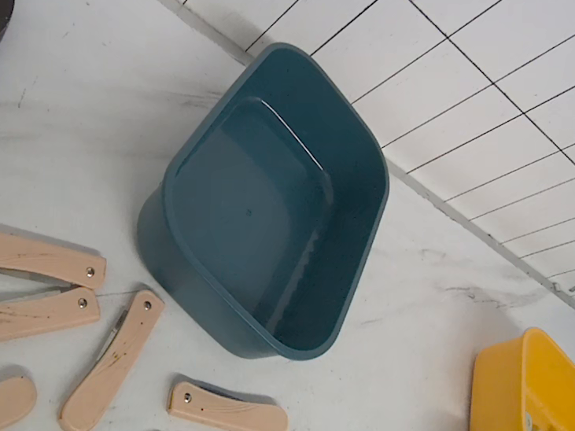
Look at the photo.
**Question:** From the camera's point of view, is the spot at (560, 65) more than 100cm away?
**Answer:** No.

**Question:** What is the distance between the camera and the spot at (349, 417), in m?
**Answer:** Depth: 0.454m.

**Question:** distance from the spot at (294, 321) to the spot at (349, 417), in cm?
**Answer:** approx 10.1cm

